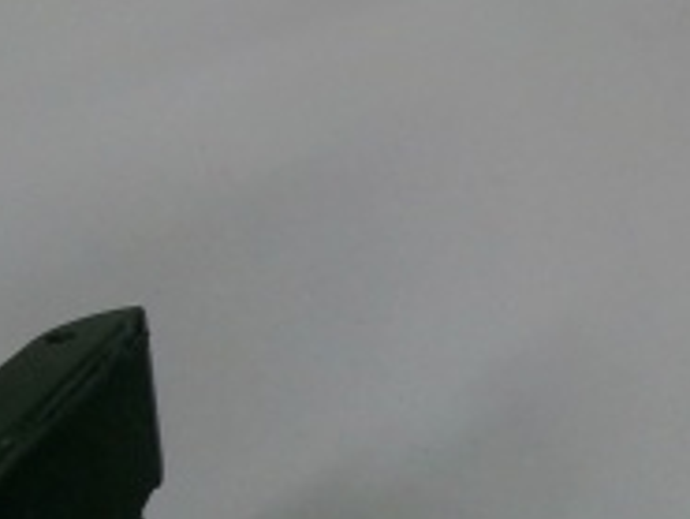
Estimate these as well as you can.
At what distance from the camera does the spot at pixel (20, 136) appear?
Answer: 18.9 centimeters.
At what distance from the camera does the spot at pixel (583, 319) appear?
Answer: 16.6 centimeters.
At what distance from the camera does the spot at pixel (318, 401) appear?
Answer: 15.0 centimeters.
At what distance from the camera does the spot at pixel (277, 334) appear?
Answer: 15.9 centimeters.
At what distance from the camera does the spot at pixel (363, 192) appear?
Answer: 18.5 centimeters.
